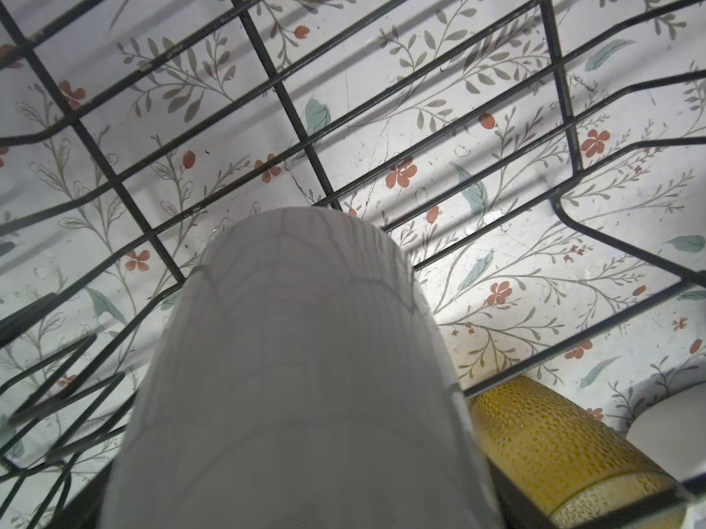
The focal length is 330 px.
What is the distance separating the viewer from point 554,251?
0.205 metres

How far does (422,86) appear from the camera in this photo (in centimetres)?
15.7

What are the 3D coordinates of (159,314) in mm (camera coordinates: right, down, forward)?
(-108, 26, 171)

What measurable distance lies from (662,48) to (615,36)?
25mm

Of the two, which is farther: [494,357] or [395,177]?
[494,357]

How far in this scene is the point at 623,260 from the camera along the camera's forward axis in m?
0.217

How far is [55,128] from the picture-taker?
13.1 cm

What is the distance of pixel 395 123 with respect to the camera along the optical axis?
0.161 meters

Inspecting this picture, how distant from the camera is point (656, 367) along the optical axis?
0.837 feet

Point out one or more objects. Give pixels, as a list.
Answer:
- grey cup (299, 377)

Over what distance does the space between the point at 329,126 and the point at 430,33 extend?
57 mm

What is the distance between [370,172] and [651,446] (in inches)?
10.11

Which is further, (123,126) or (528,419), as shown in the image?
(528,419)

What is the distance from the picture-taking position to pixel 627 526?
0.105 meters

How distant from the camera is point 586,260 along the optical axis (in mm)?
212

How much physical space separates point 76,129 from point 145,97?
35 millimetres

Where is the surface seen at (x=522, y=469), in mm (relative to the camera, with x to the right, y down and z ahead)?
(82, 95, 179)

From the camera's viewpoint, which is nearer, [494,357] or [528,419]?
[528,419]
